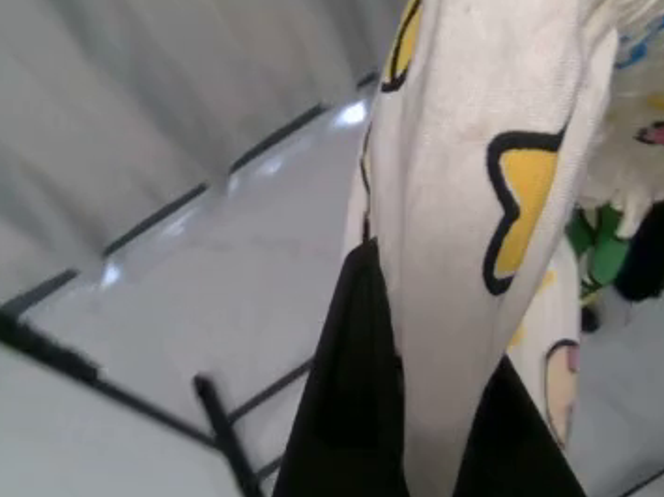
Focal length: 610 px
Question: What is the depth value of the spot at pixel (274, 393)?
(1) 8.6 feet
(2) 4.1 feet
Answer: 2

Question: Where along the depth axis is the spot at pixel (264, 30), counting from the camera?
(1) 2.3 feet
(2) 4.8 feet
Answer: 2

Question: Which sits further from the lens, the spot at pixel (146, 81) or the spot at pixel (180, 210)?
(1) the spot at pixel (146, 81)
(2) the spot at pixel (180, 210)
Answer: 2

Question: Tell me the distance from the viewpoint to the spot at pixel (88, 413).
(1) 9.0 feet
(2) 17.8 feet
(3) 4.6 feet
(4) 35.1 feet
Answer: 3

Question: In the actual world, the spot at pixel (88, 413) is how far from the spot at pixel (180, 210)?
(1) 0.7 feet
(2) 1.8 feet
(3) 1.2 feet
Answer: 2

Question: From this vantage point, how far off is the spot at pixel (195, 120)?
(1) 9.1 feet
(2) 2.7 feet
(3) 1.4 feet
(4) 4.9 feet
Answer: 4

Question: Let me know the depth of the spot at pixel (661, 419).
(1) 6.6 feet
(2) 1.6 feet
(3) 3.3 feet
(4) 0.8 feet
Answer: 3

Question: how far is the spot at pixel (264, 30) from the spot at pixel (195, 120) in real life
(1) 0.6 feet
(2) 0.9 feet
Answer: 2

